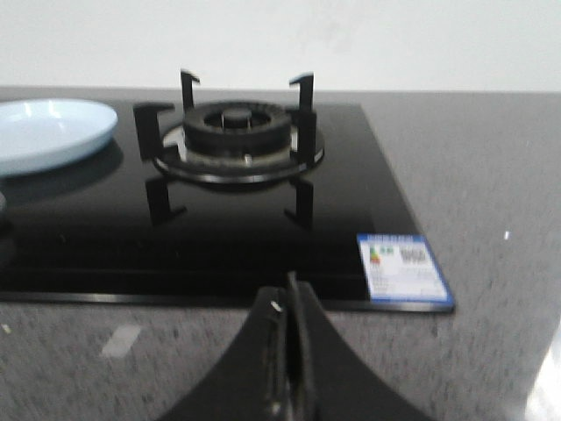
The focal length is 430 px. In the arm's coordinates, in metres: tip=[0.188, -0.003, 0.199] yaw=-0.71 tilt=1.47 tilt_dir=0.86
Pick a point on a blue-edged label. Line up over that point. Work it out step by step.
Blue-edged label: pixel (403, 268)
Spot straight below the gripper: below the picture
Gap right in the picture ≈ 0.072 m
Gap up in the picture ≈ 0.131 m
Picture right, in the arm's axes = (cos(yaw), sin(yaw)) = (cos(-0.71), sin(-0.71)) = (0.758, -0.652)
Picture up, in the arm's axes = (-sin(yaw), cos(yaw)) = (0.652, 0.758)
Move = gap right × picture right + gap up × picture up = 0.072 × (0.758, -0.652) + 0.131 × (0.652, 0.758) = (0.140, 0.052) m
Goal = tip + move = (0.188, -0.003) + (0.140, 0.052) = (0.328, 0.049) m
Length of the move = √(0.140² + 0.052²) = 0.149 m
Lined up already (within 0.02 m)? 0.149 ≥ 0.02, so no
